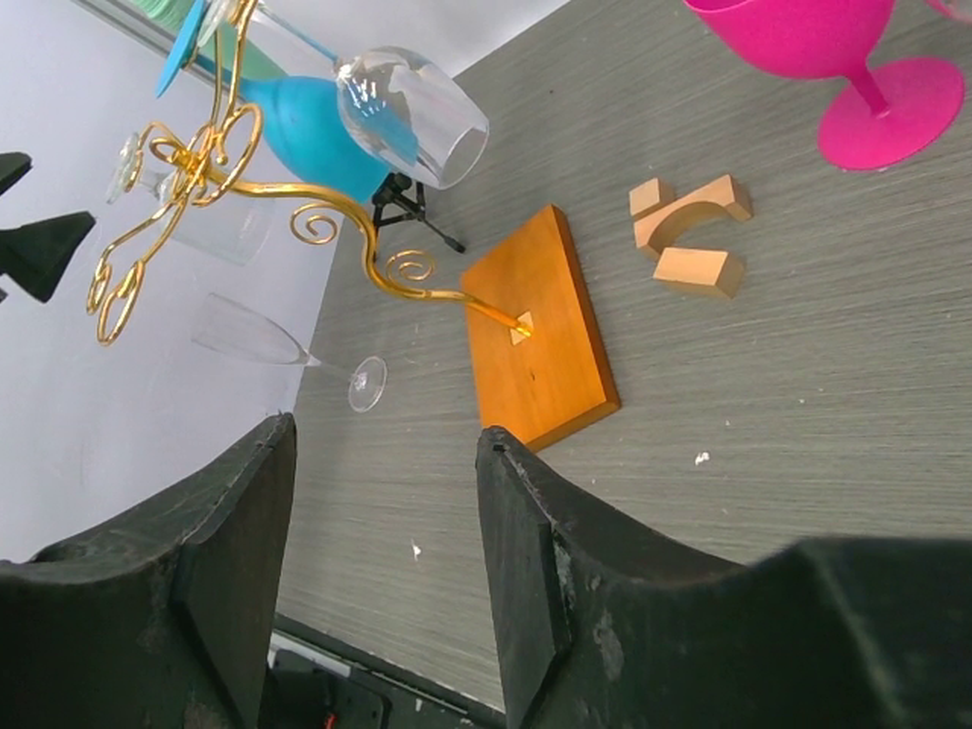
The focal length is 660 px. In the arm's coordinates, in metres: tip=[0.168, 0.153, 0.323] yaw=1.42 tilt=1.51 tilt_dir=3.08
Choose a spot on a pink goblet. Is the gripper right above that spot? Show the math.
Pink goblet: at (805, 38)
Spot straight below the gripper: (904, 627)
Error right in the image: about 0.091 m (measured in the arm's xy plane; from this camera angle, the point appears left of the landing spot)
Error up in the image: about 0.244 m
Image right, in the arm's axes = (cos(yaw), sin(yaw)) = (cos(1.42), sin(1.42)) = (0.150, 0.989)
Image up, in the arm's axes = (-sin(yaw), cos(yaw)) = (-0.989, 0.150)
Move = error right * image right + error up * image up = 0.091 * (0.150, 0.989) + 0.244 * (-0.989, 0.150) = (-0.228, 0.127) m
New position = tip + move = (0.168, 0.153) + (-0.228, 0.127) = (-0.060, 0.280) m
Distance to move = sqrt((-0.228)^2 + 0.127^2) = 0.261 m
Lined up (within 0.02 m)? 0.261 >= 0.02, so no
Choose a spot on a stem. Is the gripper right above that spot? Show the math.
Stem: at (863, 79)
Spot straight below the gripper: (904, 627)
Error right in the image: about 0.100 m (measured in the arm's xy plane; from this camera angle, the point appears left of the landing spot)
Error up in the image: about 0.277 m
Image right, in the arm's axes = (cos(yaw), sin(yaw)) = (cos(1.42), sin(1.42)) = (0.150, 0.989)
Image up, in the arm's axes = (-sin(yaw), cos(yaw)) = (-0.989, 0.150)
Move = error right * image right + error up * image up = 0.100 * (0.150, 0.989) + 0.277 * (-0.989, 0.150) = (-0.259, 0.140) m
New position = tip + move = (0.168, 0.153) + (-0.259, 0.140) = (-0.091, 0.293) m
Distance to move = sqrt((-0.259)^2 + 0.140^2) = 0.294 m
Lined up (within 0.02 m)? 0.294 >= 0.02, so no
